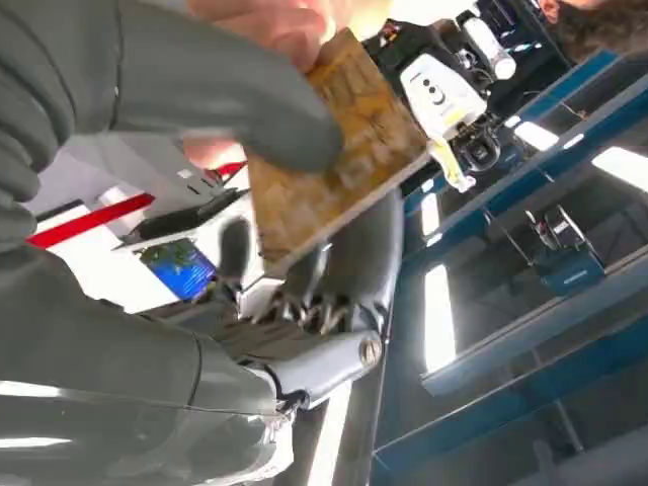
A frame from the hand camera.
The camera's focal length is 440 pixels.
The spot at (475, 165) has a depth from the camera of 7.2 feet.
The camera sees the spot at (568, 309) at a depth of 7.4 feet.
The image puts the spot at (484, 140) at a depth of 7.1 feet.
Looking at the spot at (404, 78) and the spot at (154, 177), what sits nearer the lens is the spot at (154, 177).
From the lens, the spot at (139, 169) is about 4.6 feet away.
The spot at (145, 162) is at a depth of 4.6 feet.
